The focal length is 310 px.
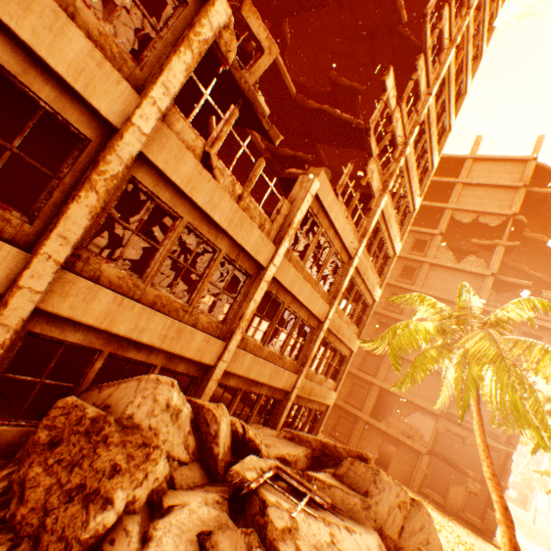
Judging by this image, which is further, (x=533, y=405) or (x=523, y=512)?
(x=523, y=512)

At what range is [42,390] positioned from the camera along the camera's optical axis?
24.6 feet

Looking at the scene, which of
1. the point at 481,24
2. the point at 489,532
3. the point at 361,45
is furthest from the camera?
the point at 489,532

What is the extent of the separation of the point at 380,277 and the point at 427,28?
36.9 ft

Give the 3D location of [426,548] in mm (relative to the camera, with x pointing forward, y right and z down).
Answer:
(8021, 3733, 6806)

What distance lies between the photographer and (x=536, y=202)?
3045 cm

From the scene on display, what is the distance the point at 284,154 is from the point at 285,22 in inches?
268

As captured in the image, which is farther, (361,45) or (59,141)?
(361,45)

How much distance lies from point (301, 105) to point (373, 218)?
686 cm

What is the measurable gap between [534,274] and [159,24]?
115 ft

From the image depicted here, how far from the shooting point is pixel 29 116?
716 cm

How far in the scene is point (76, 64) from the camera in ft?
13.8

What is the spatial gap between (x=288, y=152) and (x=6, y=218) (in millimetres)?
12495

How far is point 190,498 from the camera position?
15.5 ft

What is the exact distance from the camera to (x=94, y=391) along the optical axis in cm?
544

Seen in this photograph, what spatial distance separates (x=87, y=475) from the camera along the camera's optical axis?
12.5 ft

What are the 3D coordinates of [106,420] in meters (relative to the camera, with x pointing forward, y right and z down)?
(4.46, -2.49, 2.12)

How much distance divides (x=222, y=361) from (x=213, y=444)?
2349 mm

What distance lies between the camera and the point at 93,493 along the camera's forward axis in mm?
3684

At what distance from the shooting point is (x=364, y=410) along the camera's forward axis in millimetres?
27459

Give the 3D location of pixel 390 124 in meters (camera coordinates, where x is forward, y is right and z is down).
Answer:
(13.37, 4.76, -6.32)

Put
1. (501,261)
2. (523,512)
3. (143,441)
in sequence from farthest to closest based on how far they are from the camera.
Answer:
(523,512) → (501,261) → (143,441)

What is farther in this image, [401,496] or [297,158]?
[297,158]
